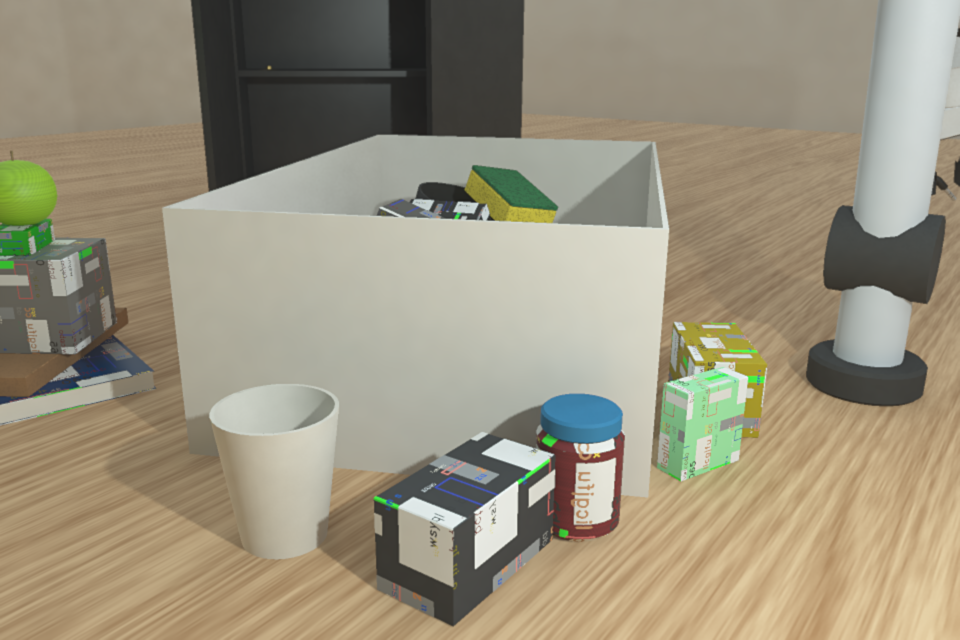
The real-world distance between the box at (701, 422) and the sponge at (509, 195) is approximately 41.6 centimetres.
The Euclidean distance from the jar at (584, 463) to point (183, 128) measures 341.3 centimetres.
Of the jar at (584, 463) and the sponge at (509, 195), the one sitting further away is the sponge.
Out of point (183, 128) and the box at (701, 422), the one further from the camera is point (183, 128).
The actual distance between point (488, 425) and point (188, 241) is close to 28.6 centimetres.
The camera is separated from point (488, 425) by 68.5 centimetres.
